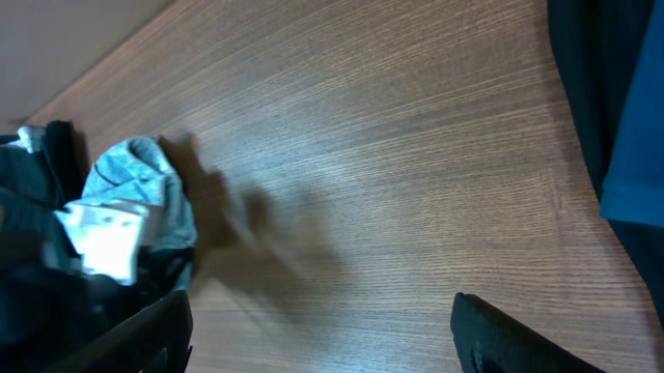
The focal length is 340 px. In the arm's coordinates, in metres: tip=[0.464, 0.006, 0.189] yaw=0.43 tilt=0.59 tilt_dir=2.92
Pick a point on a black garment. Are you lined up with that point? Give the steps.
Black garment: at (596, 27)
Going straight down, the gripper lands at: (447, 211)
Gap right in the image ≈ 0.085 m
Gap up in the image ≈ 0.123 m
Image right, in the arm's axes = (cos(yaw), sin(yaw)) = (cos(0.43), sin(0.43)) = (0.909, 0.417)
Image up, in the arm's axes = (-sin(yaw), cos(yaw)) = (-0.417, 0.909)
Move = gap right * image right + gap up * image up = 0.085 * (0.909, 0.417) + 0.123 * (-0.417, 0.909) = (0.026, 0.147) m
Target = tip + move = (0.464, 0.006) + (0.026, 0.147) = (0.490, 0.153) m
Length of the move = sqrt(0.026^2 + 0.147^2) = 0.149 m
Lined up (within 0.02 m)? 0.149 >= 0.02, so no
